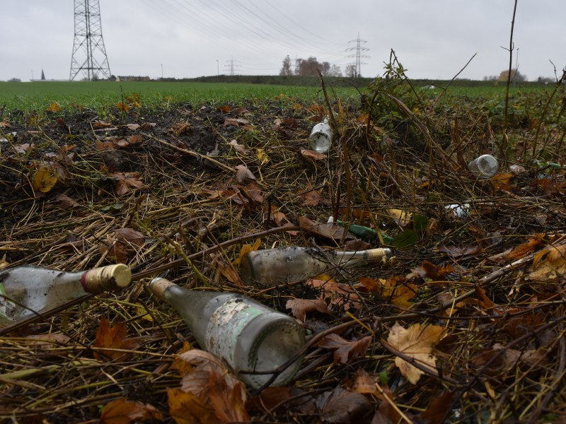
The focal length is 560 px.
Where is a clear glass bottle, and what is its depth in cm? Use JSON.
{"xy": [238, 331], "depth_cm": 64.3}
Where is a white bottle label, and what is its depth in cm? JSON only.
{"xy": [228, 328], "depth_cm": 65.9}
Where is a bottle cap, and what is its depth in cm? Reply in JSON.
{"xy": [107, 278], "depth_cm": 70.7}
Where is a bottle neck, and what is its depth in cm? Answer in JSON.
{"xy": [361, 254], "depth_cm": 97.7}
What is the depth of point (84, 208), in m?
1.254
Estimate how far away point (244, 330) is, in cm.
63.8
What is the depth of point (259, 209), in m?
1.237
